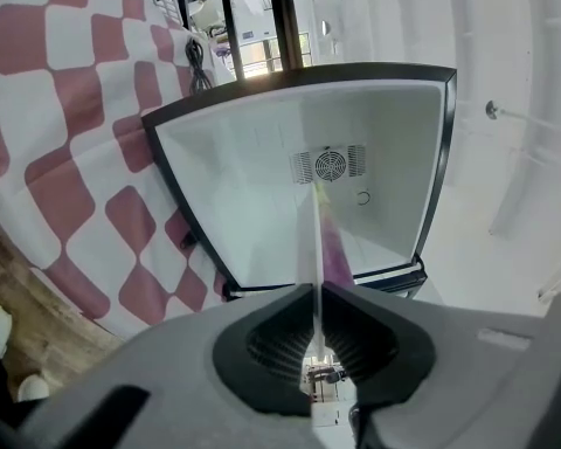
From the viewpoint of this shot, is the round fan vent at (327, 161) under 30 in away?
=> yes
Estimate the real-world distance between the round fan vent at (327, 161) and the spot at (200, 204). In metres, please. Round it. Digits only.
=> 0.33
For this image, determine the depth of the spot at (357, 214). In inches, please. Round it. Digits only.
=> 21
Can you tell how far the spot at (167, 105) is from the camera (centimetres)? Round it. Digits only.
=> 20
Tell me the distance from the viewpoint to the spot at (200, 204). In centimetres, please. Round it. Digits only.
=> 33
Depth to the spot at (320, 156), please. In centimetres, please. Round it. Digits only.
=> 44
